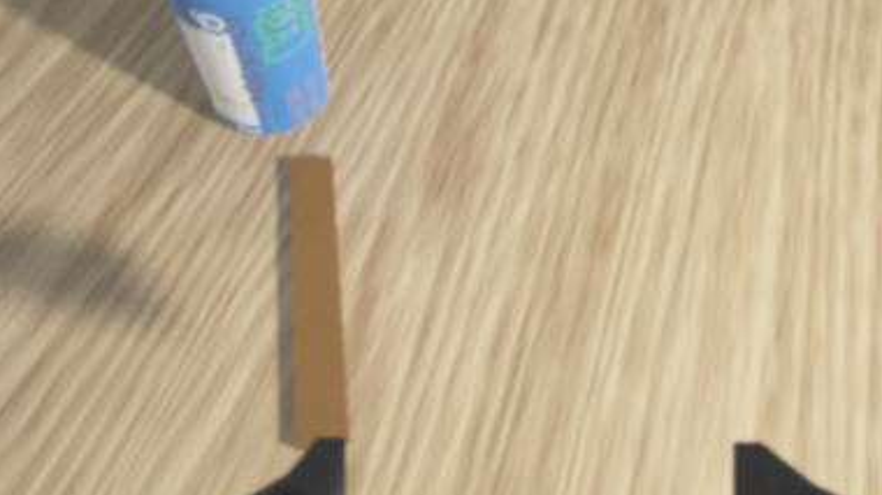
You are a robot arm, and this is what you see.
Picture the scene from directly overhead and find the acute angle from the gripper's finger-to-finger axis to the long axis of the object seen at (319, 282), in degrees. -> 81
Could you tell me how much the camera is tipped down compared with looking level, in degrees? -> 64
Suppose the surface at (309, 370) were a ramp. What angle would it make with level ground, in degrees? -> 0
